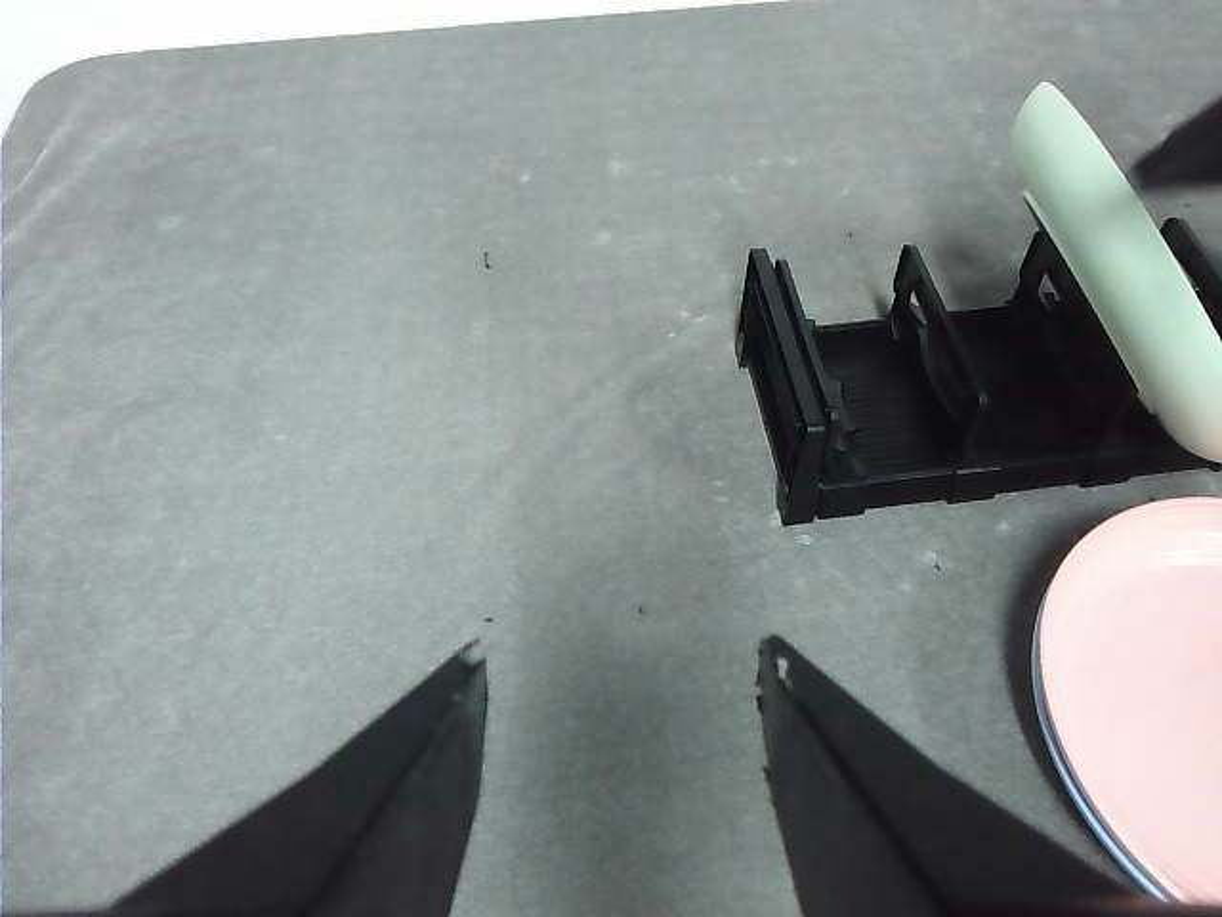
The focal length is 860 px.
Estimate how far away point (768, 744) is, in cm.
11.3
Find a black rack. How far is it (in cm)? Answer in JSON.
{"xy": [927, 402], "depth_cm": 46.8}
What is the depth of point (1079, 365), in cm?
44.3
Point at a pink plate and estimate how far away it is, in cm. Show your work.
Location: (1127, 654)
Opposite edges: (1127, 511), (1127, 868)
Apparent size = 868 − 511 = 357 px
True size ≈ 15.0 cm
Distance from the camera = focal length × true size / apparent size = 860 × 15.0 / 357 = 36.1 cm
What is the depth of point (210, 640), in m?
0.405
